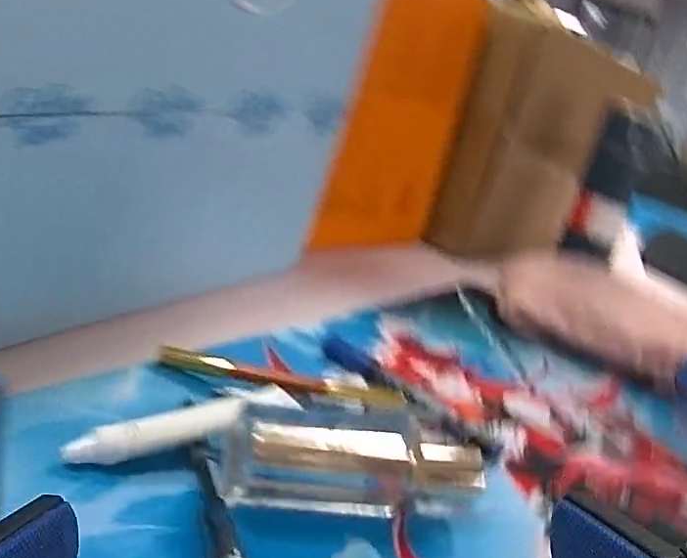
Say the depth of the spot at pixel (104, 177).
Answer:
around 39.8 cm
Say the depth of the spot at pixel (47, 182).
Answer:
around 36.2 cm
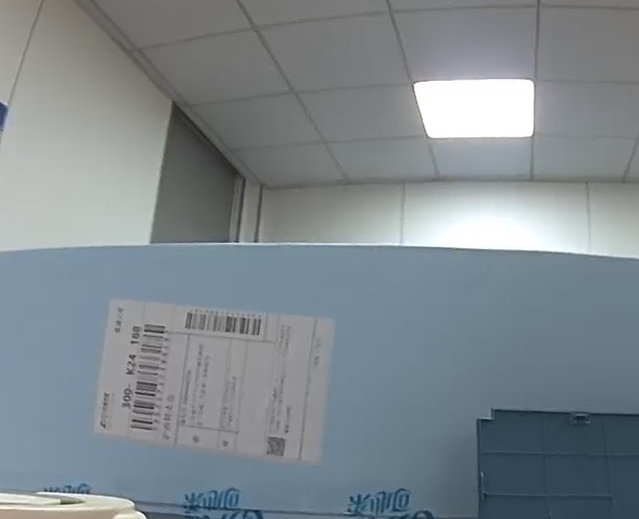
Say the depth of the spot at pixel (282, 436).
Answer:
around 33.8 cm
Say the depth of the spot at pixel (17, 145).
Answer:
around 243.9 cm
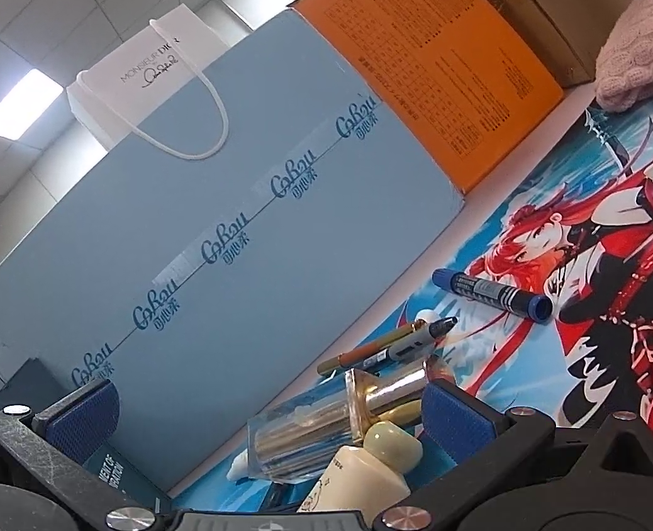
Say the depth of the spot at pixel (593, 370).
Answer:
around 17.3 cm
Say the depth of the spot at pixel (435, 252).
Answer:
around 44.6 cm
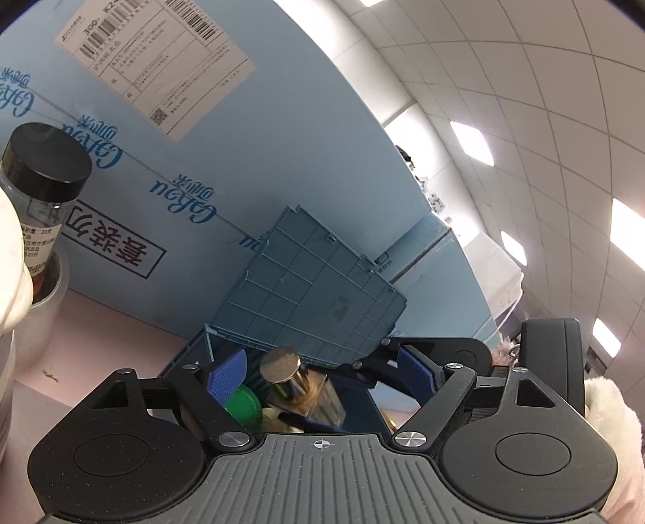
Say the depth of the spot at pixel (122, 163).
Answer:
around 16.3 cm
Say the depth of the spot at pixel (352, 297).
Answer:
around 27.0 cm
